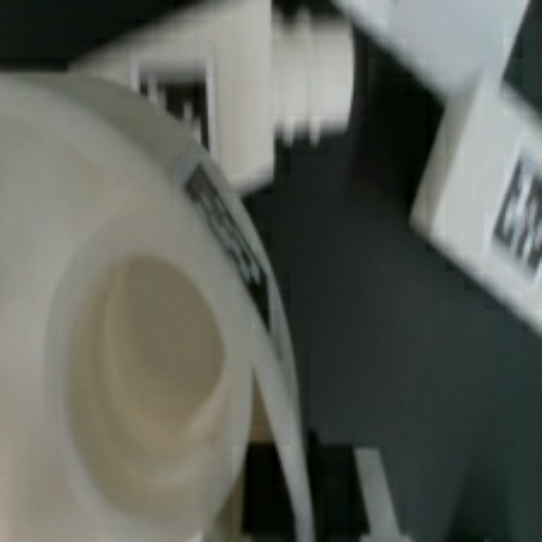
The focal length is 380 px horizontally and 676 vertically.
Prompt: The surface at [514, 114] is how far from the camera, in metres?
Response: 0.169 metres

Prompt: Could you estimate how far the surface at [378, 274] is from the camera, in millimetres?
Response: 180 millimetres

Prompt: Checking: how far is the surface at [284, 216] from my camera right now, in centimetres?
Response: 17.3 centimetres

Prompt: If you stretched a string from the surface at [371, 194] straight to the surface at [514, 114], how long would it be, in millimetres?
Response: 64 millimetres

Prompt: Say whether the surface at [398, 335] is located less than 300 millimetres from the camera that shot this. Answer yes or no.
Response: yes

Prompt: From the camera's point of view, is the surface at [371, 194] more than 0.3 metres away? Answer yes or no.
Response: no

